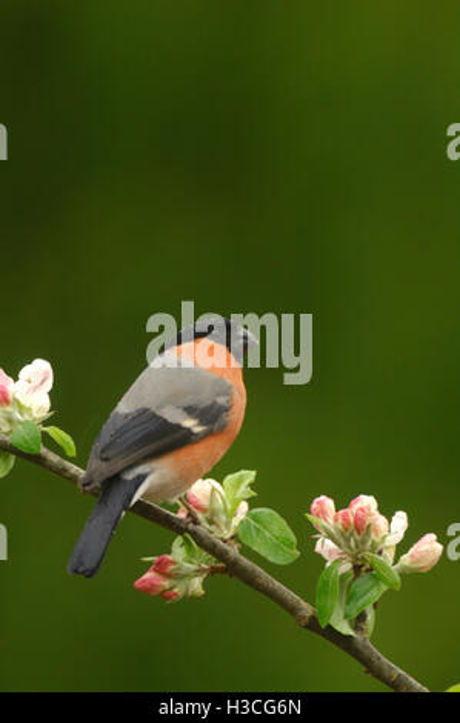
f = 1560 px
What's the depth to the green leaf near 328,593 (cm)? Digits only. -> 68.3
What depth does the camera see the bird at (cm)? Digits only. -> 75.6
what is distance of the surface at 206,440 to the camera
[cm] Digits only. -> 78.4
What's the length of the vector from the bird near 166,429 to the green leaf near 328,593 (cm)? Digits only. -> 12.4
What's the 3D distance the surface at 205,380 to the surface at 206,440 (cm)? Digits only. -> 3.7
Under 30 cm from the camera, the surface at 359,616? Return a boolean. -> False
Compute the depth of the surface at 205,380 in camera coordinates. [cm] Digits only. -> 80.7
